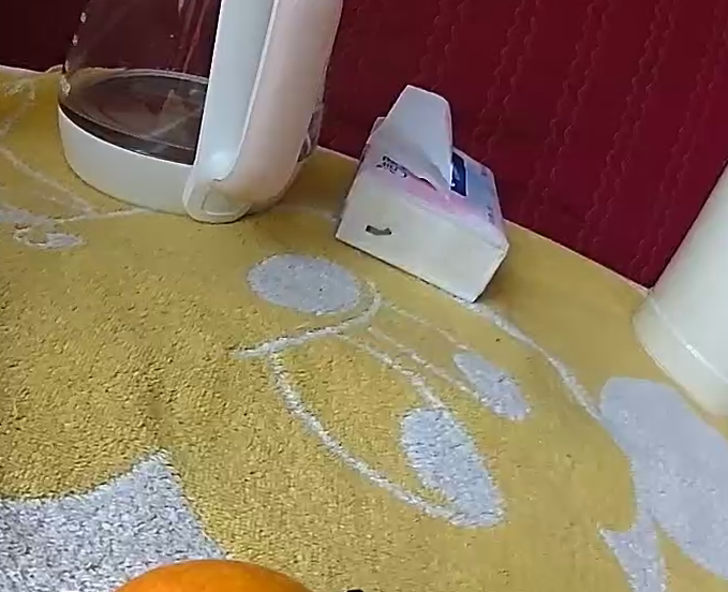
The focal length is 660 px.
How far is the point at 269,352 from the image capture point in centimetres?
25.6

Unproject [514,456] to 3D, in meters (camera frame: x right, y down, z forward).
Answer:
(0.065, 0.065, 0.271)

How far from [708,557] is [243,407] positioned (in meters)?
0.240

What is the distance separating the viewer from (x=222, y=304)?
0.889 ft

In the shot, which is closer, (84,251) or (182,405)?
(182,405)

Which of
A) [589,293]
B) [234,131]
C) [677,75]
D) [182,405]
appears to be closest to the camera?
[182,405]

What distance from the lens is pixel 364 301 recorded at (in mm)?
326

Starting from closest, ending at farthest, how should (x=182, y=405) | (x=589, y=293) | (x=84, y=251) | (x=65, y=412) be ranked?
1. (x=65, y=412)
2. (x=182, y=405)
3. (x=84, y=251)
4. (x=589, y=293)

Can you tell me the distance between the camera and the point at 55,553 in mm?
152

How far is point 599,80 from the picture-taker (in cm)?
89.8

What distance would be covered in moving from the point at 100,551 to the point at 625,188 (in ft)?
3.109

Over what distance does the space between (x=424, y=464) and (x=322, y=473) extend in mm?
45

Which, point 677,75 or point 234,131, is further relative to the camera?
point 677,75

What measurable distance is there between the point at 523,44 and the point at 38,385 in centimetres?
85.6

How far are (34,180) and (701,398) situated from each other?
17.67 inches

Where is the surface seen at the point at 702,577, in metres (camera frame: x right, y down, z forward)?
(0.169, 0.120, 0.266)

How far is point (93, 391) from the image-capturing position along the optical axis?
204mm

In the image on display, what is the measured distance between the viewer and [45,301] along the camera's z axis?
23.0cm

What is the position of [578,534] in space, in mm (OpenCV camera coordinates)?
(92, 92, 250)

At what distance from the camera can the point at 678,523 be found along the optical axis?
0.953 feet

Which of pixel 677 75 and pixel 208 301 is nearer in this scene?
pixel 208 301

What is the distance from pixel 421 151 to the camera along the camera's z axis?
1.357 ft

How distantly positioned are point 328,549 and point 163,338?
0.101 metres
